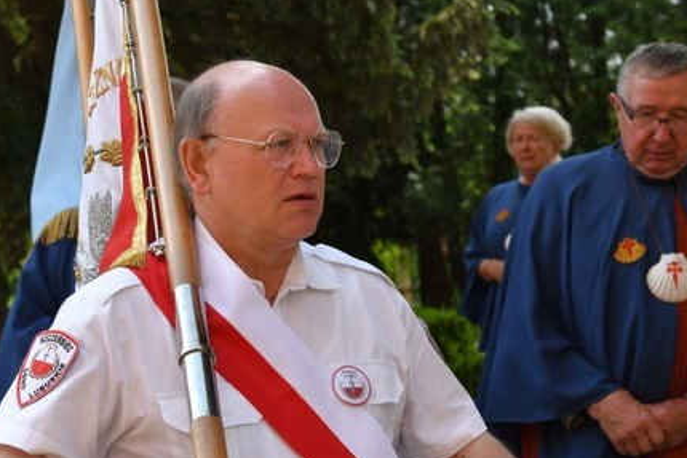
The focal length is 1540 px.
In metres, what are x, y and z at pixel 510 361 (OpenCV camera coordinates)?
(0.53, 0.42, 4.88)

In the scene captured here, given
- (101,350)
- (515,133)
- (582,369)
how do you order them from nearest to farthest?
(101,350) < (582,369) < (515,133)

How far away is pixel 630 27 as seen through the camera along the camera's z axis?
875 inches

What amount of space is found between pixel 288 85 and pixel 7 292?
715 inches

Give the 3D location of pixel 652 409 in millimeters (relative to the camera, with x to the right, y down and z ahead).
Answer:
(912, 533, 4587)

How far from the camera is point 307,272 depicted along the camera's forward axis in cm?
296

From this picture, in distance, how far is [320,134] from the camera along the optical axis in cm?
282

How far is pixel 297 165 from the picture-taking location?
2.77 meters

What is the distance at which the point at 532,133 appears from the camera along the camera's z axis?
835 cm

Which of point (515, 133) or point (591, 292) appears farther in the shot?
point (515, 133)

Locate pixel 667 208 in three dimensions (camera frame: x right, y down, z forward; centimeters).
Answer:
(100, -6, 483)

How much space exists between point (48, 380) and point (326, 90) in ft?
34.4

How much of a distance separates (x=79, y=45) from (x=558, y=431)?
1.90m

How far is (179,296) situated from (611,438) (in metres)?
2.33

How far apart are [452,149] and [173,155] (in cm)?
1874

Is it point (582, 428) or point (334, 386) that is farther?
point (582, 428)

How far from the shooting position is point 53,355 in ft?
8.58

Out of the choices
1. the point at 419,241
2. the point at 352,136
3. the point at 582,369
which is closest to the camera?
the point at 582,369

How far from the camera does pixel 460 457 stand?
3.06 metres

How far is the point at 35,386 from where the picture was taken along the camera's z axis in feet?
8.46

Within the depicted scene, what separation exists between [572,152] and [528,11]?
2.25m

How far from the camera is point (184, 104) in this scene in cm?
291

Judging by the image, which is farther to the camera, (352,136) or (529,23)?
(529,23)
